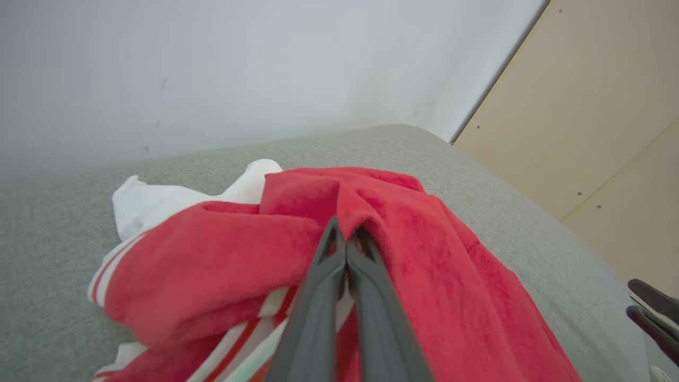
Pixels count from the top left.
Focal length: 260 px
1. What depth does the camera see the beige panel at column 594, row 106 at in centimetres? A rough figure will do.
84
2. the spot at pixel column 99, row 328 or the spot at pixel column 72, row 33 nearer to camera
spot at pixel column 99, row 328
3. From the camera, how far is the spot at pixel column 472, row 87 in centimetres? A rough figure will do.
101
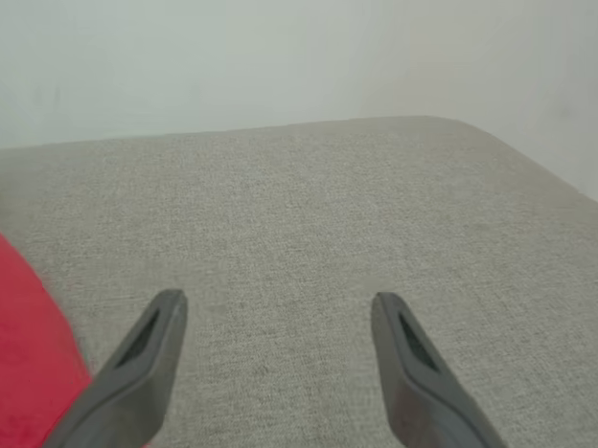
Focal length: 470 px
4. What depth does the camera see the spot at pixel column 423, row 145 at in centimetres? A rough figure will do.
40
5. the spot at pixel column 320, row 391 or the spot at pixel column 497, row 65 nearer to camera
spot at pixel column 320, row 391
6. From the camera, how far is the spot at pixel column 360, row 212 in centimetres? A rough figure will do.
29
